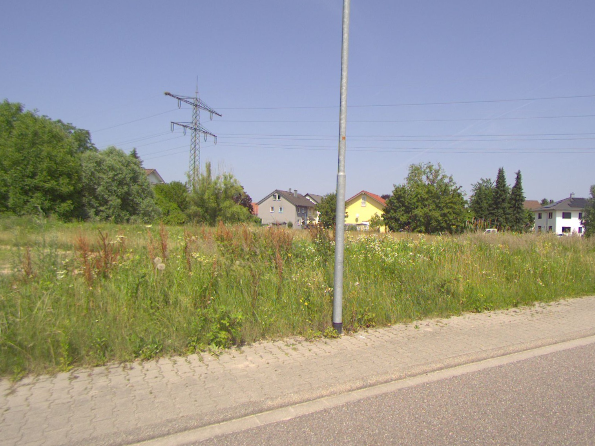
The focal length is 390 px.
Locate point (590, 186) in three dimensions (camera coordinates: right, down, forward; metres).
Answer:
(38.35, -4.58, 49.20)

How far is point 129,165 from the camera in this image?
42.0 m

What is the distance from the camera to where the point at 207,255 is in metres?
5.05

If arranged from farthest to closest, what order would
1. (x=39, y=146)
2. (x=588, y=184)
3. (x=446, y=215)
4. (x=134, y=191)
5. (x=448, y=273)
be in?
1. (x=446, y=215)
2. (x=588, y=184)
3. (x=134, y=191)
4. (x=39, y=146)
5. (x=448, y=273)

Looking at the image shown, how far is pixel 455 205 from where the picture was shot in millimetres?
60977

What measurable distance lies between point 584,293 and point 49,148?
38.1m

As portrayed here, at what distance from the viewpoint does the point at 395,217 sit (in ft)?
212

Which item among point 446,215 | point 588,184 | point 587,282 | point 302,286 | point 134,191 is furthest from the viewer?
point 446,215

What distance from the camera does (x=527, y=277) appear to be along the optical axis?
757cm

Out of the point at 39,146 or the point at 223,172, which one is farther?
the point at 223,172

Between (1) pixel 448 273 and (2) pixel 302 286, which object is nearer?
(2) pixel 302 286

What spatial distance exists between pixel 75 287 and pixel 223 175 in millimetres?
55226

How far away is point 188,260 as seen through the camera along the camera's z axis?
5355 millimetres

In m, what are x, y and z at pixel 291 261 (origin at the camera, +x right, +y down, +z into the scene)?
(-0.10, 0.60, 6.26)

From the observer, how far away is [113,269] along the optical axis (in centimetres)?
552

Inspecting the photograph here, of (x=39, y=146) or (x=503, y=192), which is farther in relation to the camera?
(x=503, y=192)

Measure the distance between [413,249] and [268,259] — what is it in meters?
3.16

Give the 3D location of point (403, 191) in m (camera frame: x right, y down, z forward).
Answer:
(17.59, -5.00, 63.64)

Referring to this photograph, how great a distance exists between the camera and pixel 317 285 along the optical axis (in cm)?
576

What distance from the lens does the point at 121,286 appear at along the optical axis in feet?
16.9

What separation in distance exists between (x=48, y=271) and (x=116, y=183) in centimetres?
3911

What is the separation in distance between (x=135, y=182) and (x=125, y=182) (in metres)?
0.93

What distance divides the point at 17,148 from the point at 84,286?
35464 millimetres
